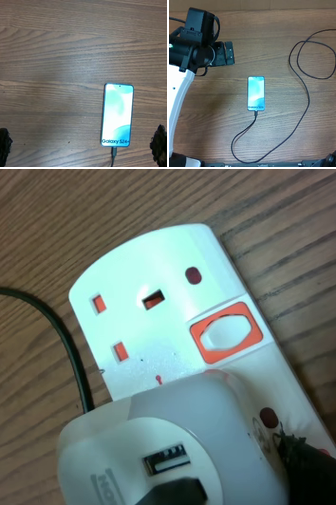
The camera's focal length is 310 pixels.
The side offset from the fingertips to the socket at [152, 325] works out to 1 centimeter right.
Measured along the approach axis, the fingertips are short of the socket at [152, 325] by 4 centimeters.
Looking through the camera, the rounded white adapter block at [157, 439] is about 8 centimeters away.
